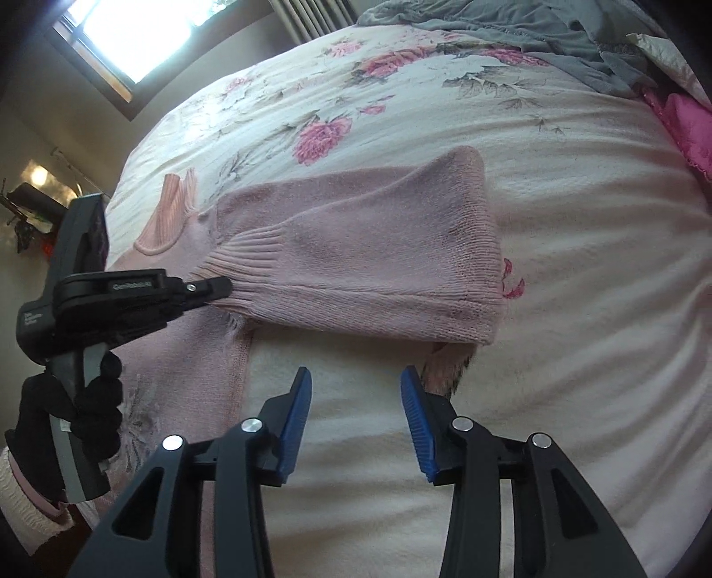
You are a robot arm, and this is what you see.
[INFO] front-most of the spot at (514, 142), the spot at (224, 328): The spot at (514, 142).
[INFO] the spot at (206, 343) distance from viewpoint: 25.7cm.
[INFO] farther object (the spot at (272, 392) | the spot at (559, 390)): The spot at (272, 392).
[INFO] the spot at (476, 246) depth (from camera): 14.1cm.
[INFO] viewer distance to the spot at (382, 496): 15.7cm.
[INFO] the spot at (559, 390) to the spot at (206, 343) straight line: 31.9cm.
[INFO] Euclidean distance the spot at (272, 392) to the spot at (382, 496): 11.9cm.
